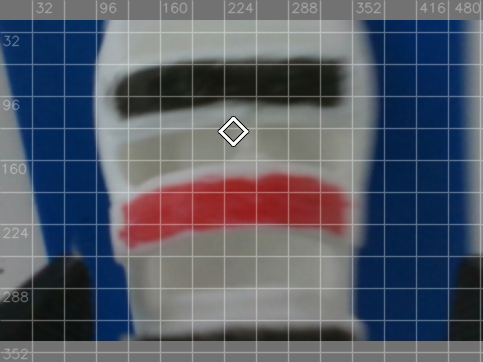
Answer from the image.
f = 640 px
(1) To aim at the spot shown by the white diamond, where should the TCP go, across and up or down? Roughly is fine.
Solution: 0 inches to the left, 1 inch up
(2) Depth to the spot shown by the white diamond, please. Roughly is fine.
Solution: 5 inches
